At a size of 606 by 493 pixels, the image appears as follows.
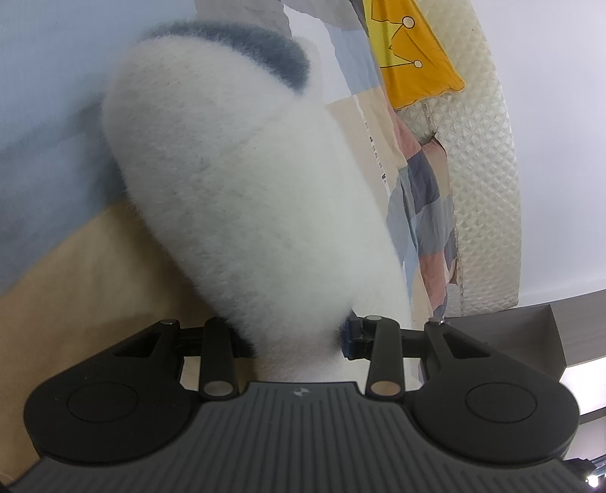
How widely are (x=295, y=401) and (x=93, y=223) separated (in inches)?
4.38

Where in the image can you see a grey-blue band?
(242,42)

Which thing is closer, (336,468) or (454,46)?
(336,468)

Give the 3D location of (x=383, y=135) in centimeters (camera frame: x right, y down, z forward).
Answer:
(20.4, -26.3, 68.9)

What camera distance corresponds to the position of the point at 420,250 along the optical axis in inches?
35.65

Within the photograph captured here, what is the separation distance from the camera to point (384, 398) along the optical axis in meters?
0.058

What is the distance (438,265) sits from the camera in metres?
0.935

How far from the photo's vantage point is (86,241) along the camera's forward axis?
9.8cm

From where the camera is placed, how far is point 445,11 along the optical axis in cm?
75.2

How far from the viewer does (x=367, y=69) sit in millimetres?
637

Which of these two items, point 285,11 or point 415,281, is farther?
point 415,281

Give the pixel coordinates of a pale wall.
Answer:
(560, 114)

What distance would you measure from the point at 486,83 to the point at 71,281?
4.246 ft

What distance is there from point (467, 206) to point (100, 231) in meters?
1.312

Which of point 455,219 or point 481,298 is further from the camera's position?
point 481,298

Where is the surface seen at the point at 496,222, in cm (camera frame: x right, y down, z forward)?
(88.9, -6.8, 110.2)

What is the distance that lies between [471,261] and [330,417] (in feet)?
4.699

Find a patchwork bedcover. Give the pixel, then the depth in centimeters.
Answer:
[416, 190], 83.9 centimeters

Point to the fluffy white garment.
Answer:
[242,182]

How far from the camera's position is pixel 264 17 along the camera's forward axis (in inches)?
10.22

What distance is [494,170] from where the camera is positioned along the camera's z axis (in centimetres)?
100.9

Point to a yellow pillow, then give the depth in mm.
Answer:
[409, 53], 789 mm
